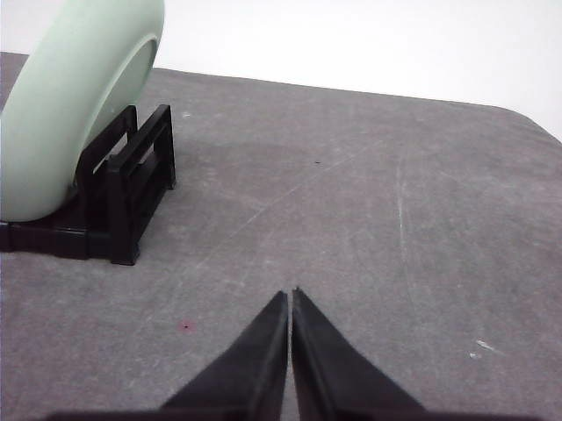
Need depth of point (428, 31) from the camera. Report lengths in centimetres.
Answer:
64.1 cm.
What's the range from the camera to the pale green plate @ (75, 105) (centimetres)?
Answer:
20.9 cm.
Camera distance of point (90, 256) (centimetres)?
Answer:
28.8 cm.
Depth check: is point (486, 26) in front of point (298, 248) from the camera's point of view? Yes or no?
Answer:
No.
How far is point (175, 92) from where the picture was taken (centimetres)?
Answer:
59.5 cm.
